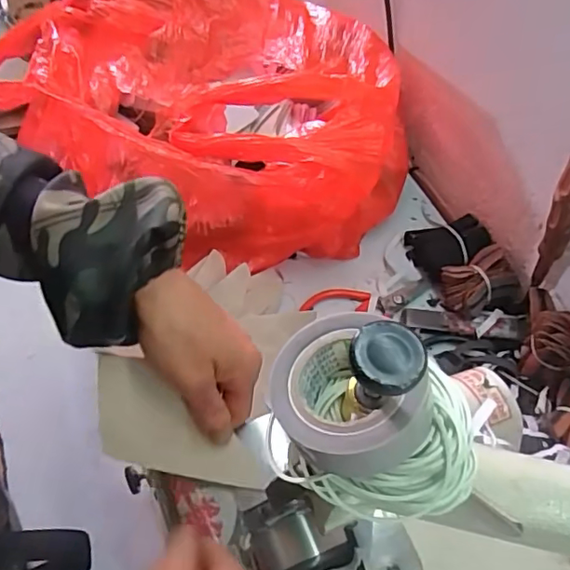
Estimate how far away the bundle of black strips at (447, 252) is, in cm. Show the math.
Edge pixels: (412, 263), (479, 221)
Real size: about 8.7 cm
Size in the image = sqrt((479 - 412)^2 + (263 - 221)^2) = 79 px
Focal length: about 550 px
Distance = focal length * real size / size in the image = 550 * 8.7 / 79 = 60.6 cm
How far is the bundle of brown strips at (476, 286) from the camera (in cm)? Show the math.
Edge pixels: (443, 307), (515, 272)
Real size: about 8.5 cm
Size in the image = sqrt((515 - 443)^2 + (307 - 272)^2) = 80 px
Distance = focal length * real size / size in the image = 550 * 8.5 / 80 = 58.4 cm
